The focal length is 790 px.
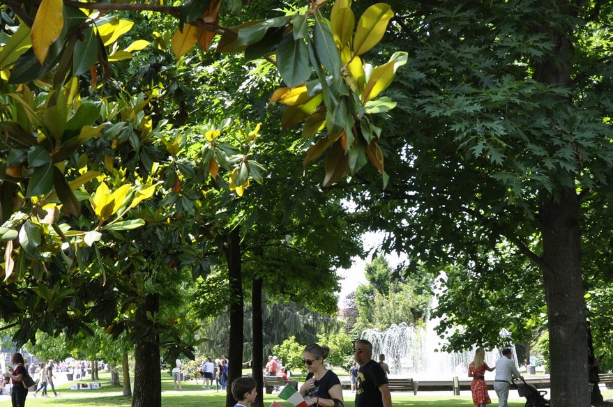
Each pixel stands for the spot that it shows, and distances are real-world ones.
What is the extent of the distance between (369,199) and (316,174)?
1.80 m

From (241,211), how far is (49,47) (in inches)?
282

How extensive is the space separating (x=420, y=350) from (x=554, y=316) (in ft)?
146

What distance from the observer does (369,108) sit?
2502 mm

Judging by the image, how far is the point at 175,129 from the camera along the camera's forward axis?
10090 mm

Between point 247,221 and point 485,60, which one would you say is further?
point 247,221

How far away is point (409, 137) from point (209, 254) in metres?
2.18

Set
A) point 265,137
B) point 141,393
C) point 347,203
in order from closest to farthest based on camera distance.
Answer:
point 265,137 < point 347,203 < point 141,393

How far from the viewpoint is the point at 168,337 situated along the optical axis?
29.6ft

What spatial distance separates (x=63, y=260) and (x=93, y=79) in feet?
3.37

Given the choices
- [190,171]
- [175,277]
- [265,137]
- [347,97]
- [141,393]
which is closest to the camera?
[347,97]

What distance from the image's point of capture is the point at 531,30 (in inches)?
308

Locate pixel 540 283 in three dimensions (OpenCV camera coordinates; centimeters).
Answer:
(558, 193, 1892)

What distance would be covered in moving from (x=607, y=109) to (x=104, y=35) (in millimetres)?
5902

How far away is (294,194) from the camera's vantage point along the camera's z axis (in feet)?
25.7

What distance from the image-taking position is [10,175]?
2589 millimetres

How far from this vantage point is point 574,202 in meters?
8.42

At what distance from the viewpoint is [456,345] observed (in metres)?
23.0

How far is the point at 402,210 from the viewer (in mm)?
8920

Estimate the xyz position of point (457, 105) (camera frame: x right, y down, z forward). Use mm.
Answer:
(1220, -790, 6511)

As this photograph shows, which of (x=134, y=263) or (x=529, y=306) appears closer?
(x=134, y=263)

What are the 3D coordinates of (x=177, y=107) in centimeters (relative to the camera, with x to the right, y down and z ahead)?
(-128, -94, 790)

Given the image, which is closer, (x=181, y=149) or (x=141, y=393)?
(x=181, y=149)
